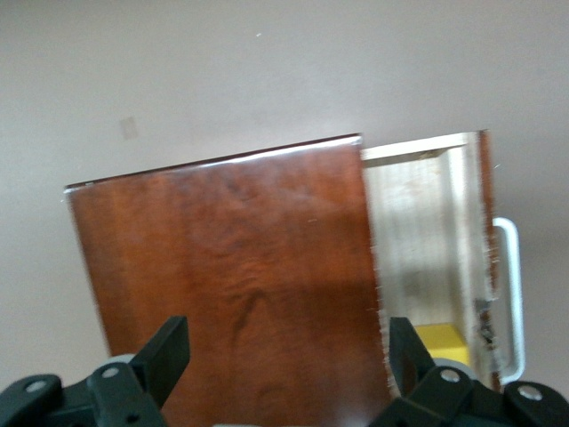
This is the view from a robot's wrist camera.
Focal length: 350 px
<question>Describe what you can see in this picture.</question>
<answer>A glossy brown wooden cabinet with its drawer pulled open sits on a plain pale surface, with a yellow object inside the drawer and two black gripper fingers at the bottom edge.</answer>
<question>Of the point at 273,30 and the point at 403,359, which sits deeper in the scene?</question>
<answer>The point at 273,30.</answer>
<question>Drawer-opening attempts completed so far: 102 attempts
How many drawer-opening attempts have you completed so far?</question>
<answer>102 attempts</answer>
<question>So how far is the point at 239,266 from the point at 273,30?</question>
<answer>0.326 m.</answer>
<question>Between the point at 239,266 and the point at 17,100, which is at greater depth?</question>
<answer>The point at 17,100.</answer>
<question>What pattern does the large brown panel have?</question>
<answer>A dark, swirling wood grain.</answer>
<question>What distance is the point at 104,143 from the camera at?</question>
<answer>0.511 m.</answer>
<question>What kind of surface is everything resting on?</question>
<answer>It is on a plain, light greyish surface.</answer>
